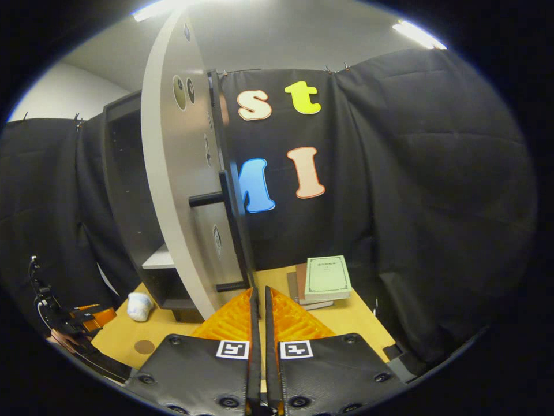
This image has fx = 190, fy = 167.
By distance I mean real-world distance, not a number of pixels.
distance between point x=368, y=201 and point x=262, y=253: 26.1 inches
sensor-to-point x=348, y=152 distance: 36.3 inches
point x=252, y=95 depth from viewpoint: 33.4 inches
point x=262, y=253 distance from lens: 38.5 inches
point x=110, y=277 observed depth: 23.5 inches
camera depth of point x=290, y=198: 37.7 inches
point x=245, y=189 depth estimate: 35.6 inches
